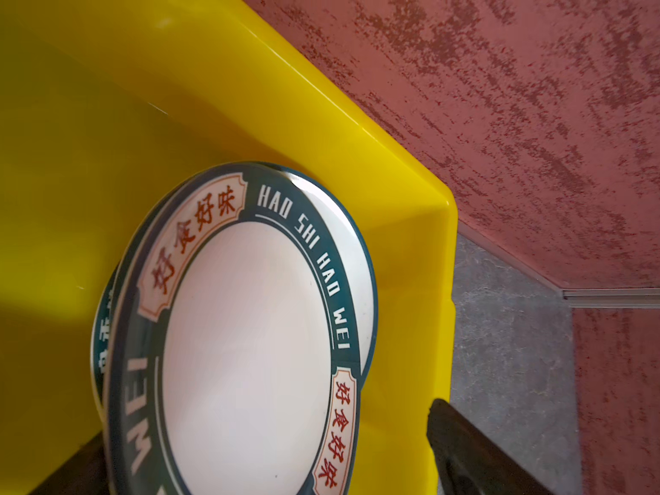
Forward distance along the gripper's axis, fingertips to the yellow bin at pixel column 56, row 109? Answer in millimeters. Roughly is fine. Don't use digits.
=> One hundred twenty-five millimetres
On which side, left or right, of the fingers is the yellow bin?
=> Left
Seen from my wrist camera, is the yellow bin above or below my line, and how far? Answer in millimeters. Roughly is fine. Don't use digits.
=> Up: eighty-three millimetres
